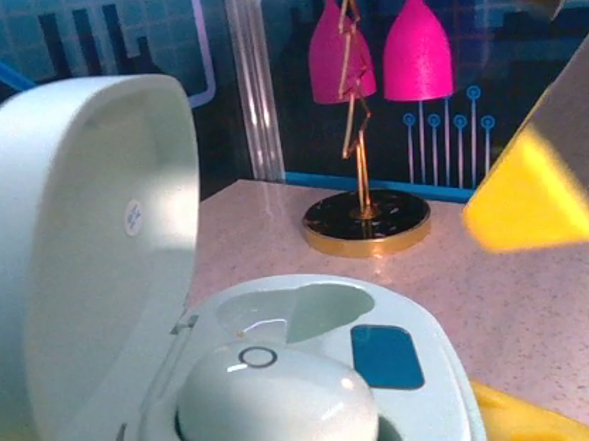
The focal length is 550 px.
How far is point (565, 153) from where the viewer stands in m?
0.144

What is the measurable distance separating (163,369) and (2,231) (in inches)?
1.48

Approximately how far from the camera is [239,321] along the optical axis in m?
0.091

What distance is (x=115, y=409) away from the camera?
0.068 metres

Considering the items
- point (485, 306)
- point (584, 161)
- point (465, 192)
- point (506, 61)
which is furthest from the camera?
point (465, 192)

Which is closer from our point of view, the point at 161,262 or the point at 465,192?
the point at 161,262

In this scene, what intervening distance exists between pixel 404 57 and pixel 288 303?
0.592m

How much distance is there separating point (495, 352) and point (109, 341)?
1.373ft

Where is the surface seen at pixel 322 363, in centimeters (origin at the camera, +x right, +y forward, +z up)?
(0.3, 6.3, -1.6)

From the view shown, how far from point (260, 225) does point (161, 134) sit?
25.47 inches

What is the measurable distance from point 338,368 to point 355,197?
0.658 m

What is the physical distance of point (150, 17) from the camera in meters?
0.723

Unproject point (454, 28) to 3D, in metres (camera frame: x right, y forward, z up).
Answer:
(0.202, 0.686, 0.242)

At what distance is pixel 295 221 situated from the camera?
726 mm

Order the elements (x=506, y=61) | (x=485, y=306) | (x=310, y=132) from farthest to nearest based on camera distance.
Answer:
(x=310, y=132)
(x=506, y=61)
(x=485, y=306)

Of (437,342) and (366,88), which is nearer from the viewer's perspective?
(437,342)

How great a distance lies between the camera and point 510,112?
689 millimetres

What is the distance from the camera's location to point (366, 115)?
0.683 meters

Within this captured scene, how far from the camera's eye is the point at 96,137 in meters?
0.066

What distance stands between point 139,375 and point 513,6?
68.5 centimetres

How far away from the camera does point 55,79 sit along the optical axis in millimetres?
627

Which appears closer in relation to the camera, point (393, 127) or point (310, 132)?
point (393, 127)

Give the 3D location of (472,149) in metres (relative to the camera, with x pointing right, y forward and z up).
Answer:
(0.240, 0.737, 0.096)
